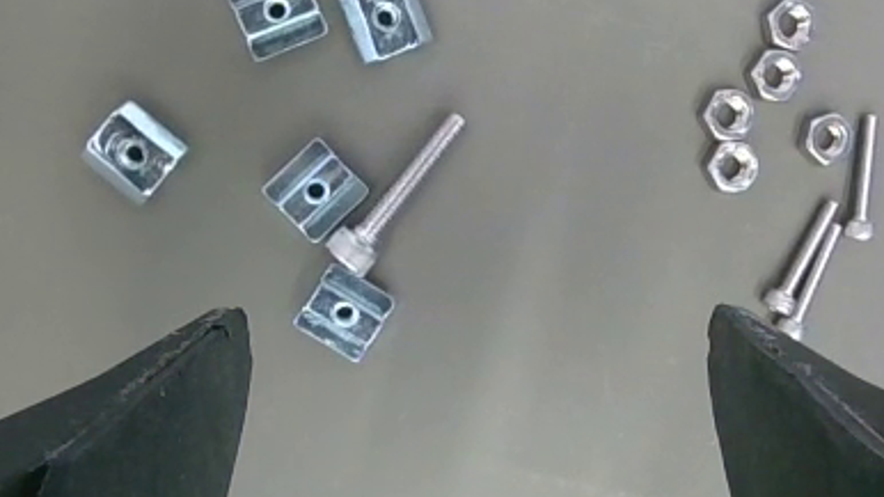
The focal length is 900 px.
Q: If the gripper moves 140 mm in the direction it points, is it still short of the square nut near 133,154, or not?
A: No
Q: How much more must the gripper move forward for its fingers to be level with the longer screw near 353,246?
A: Roughly 57 mm ahead of the tips.
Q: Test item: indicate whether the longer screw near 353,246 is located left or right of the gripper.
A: Hmm, left.
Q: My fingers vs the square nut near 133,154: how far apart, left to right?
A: 85 mm left.
